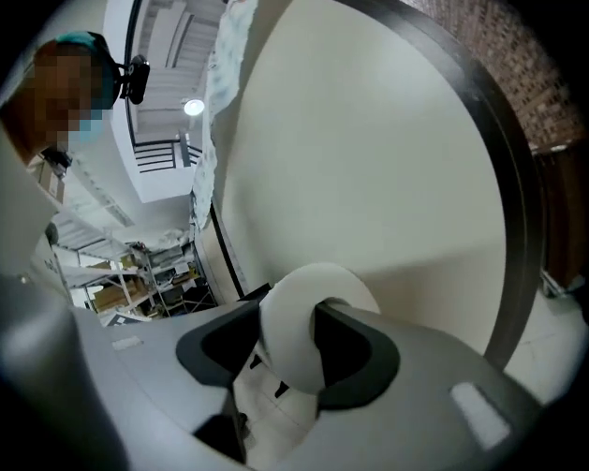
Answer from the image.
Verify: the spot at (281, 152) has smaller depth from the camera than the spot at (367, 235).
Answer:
No.
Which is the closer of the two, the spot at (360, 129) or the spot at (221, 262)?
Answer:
Of the spot at (360, 129) and the spot at (221, 262), the camera is closer to the spot at (360, 129).
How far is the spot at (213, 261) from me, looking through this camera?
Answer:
Looking through the camera, the spot at (213, 261) is about 117.7 cm away.
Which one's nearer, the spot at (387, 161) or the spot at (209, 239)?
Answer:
Depth-wise, of the spot at (387, 161) and the spot at (209, 239), the nearer is the spot at (387, 161).
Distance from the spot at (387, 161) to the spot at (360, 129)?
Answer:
The straight-line distance between the spot at (360, 129) and the spot at (387, 161) is 3.0 cm.
